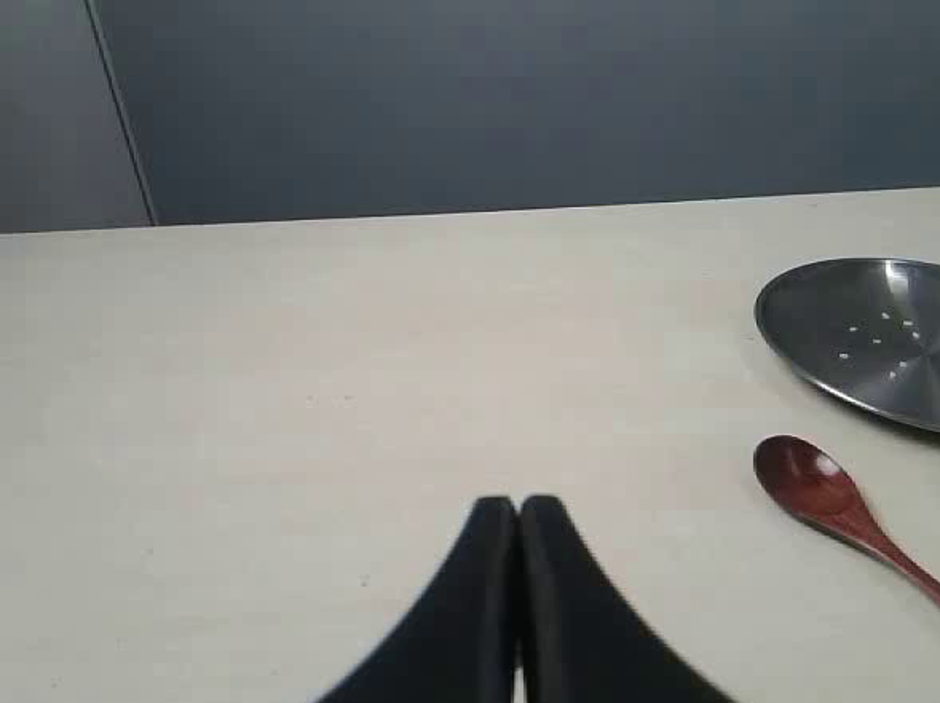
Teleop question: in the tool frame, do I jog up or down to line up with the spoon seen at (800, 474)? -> Shift down.
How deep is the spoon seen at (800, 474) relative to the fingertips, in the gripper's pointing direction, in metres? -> Still 0.24 m.
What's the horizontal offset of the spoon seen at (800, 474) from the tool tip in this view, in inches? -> Best guess: 6 in to the right.
